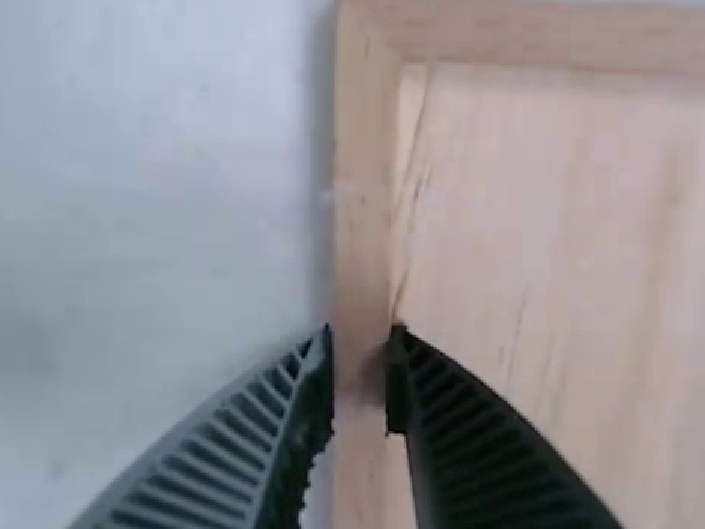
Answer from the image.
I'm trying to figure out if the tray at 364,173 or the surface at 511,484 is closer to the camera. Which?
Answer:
The surface at 511,484
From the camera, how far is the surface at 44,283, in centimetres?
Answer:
12.5 centimetres
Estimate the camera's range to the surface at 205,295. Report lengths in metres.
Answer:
0.125 metres
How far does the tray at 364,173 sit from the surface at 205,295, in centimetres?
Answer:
3.7 centimetres
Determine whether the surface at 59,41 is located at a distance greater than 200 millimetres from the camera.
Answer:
No
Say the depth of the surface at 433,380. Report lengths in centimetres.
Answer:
11.4 centimetres
